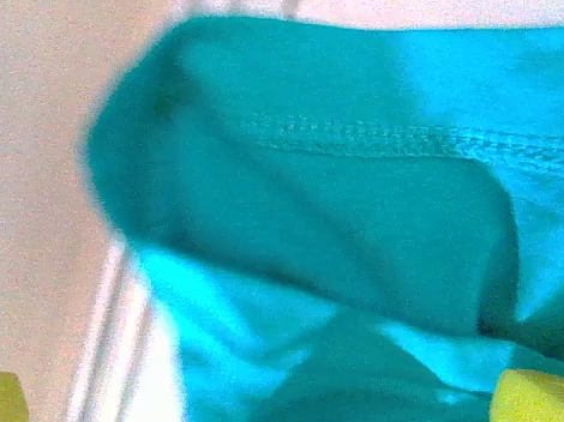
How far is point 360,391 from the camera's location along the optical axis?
0.14 meters

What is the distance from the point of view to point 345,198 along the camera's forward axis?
0.15 meters

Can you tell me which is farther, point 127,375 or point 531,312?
point 127,375

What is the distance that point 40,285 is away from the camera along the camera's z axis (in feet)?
0.87

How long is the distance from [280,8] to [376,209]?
0.359 feet

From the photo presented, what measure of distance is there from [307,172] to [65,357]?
20.0 cm

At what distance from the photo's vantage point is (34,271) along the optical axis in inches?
10.30

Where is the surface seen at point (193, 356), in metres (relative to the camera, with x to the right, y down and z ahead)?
(-0.030, 0.050, 0.159)

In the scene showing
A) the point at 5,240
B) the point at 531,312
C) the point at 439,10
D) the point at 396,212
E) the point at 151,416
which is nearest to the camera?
the point at 531,312

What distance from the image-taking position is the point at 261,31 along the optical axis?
185 millimetres

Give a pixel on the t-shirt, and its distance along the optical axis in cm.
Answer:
(370, 233), 14.8 cm

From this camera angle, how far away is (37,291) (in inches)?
10.43

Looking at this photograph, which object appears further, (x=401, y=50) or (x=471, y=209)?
(x=401, y=50)

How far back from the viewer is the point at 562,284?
0.12 meters

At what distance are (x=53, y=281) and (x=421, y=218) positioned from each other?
8.71 inches

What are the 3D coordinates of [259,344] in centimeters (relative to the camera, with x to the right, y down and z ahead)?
(-0.7, 4.2, 14.8)

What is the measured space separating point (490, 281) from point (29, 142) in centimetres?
22.9

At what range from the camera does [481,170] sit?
0.14 metres
